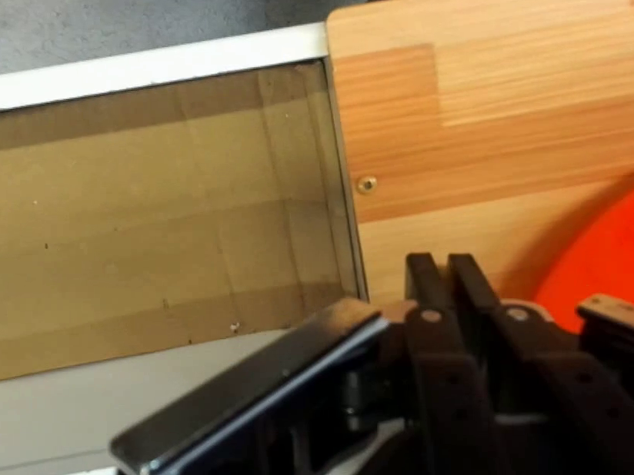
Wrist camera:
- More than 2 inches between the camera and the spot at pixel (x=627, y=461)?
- Yes
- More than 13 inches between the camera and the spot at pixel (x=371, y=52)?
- No
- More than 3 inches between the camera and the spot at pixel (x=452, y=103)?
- Yes
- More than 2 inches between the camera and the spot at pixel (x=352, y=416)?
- Yes
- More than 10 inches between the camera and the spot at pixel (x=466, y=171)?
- No
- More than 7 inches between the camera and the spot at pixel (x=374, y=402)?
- No
